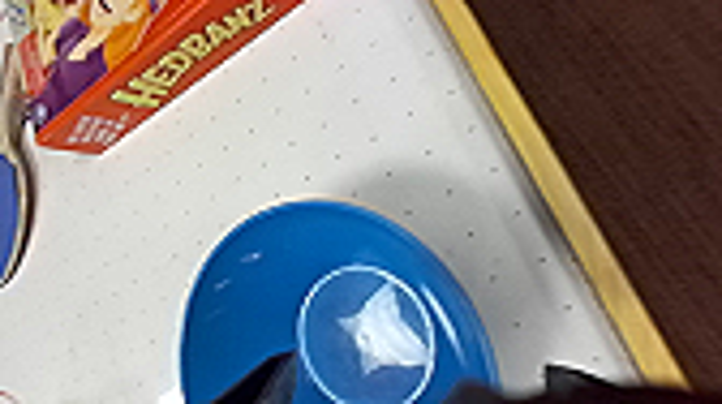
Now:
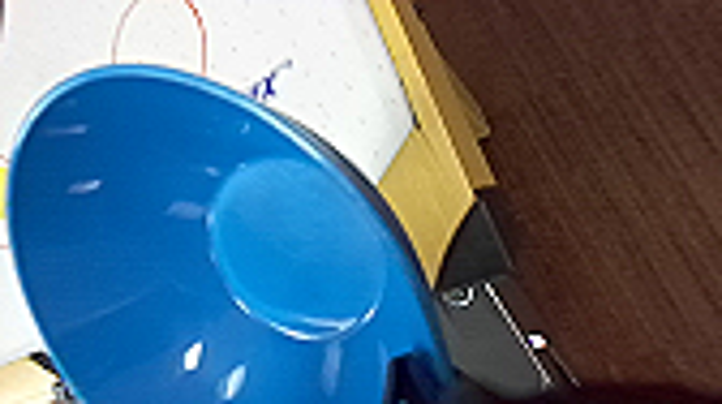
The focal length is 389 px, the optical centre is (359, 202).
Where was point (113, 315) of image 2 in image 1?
out of view
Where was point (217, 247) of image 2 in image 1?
out of view
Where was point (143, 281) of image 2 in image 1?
out of view
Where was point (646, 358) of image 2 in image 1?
out of view
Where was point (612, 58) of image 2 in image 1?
[664, 185]
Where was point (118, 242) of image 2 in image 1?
out of view
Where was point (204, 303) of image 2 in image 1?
out of view
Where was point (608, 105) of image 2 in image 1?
[666, 234]
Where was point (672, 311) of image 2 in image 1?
out of view
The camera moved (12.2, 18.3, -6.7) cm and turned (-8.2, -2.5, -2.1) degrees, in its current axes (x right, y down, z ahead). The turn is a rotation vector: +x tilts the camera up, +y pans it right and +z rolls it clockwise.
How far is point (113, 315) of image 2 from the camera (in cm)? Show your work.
In image 1: out of view, so can't triangulate
Depth ≈ 17.8 cm
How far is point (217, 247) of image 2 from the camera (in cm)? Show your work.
In image 1: out of view, so can't triangulate
Depth ≈ 19.1 cm
